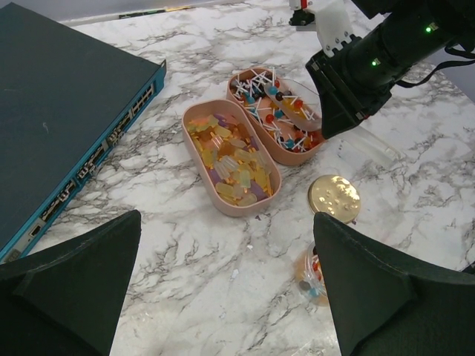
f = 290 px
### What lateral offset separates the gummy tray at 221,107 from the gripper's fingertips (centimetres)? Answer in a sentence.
The TCP must translate sideways to align with the gummy tray at 221,107, by 2.3cm left.

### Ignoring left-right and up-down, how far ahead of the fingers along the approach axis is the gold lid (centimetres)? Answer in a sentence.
The fingertips would draw even with the gold lid after a forward move of 19.4cm.

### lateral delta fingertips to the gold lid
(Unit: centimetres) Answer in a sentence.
Laterally, the gold lid lies away from the gripper tips by 15.5cm right.

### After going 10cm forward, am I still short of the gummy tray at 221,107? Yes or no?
Yes

